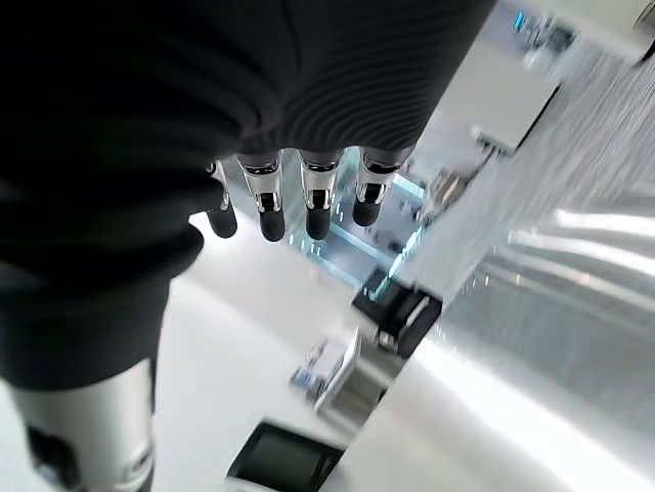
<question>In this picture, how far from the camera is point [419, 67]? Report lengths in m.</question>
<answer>Roughly 0.065m.</answer>
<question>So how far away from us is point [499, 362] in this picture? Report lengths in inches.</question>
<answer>Roughly 14.4in.</answer>
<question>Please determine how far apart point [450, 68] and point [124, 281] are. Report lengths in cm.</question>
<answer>Roughly 7.6cm.</answer>
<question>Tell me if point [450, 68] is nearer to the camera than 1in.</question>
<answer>No.</answer>
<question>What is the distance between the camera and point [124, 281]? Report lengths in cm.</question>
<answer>Roughly 5.2cm.</answer>
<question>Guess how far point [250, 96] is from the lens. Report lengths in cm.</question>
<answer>Roughly 5.7cm.</answer>
